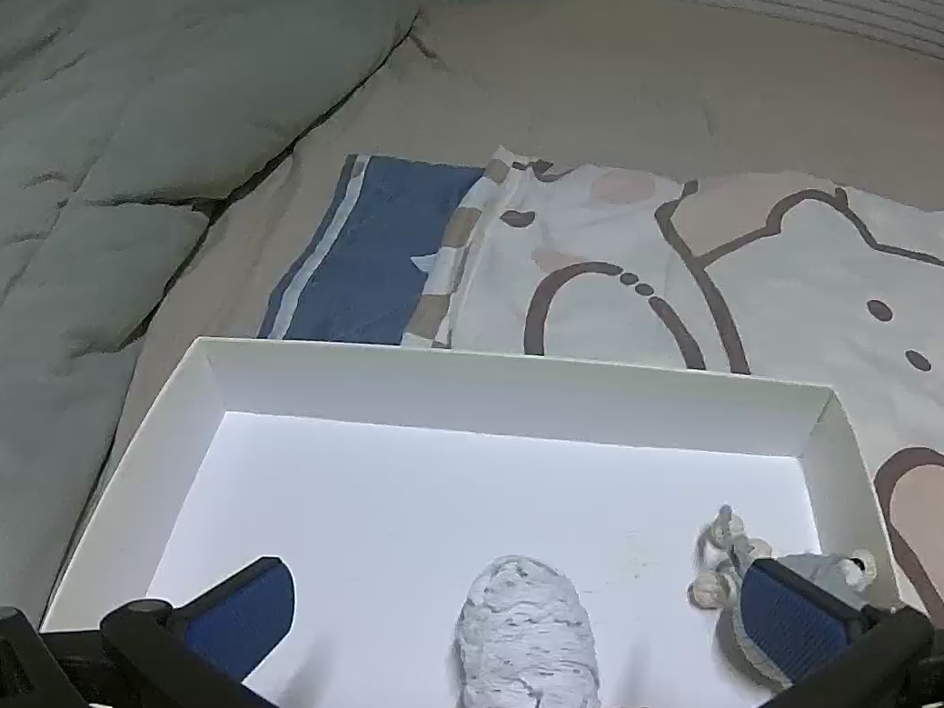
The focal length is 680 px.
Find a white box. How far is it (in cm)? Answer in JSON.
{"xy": [390, 471], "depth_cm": 31.8}
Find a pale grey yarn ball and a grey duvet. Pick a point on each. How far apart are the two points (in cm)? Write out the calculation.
Pale grey yarn ball: pixel (526, 643), depth ≈ 21.8 cm
Grey duvet: pixel (16, 146), depth ≈ 32.6 cm
Difference across the image ≈ 40.9 cm
Depth difference = 32.6 - 21.8 = 10.8 cm
Total distance = √(difference across the image² + depth difference²) = √(40.9² + 10.8²) = 42.3 cm
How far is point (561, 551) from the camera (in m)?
0.289
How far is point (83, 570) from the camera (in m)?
0.222
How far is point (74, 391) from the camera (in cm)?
32.0
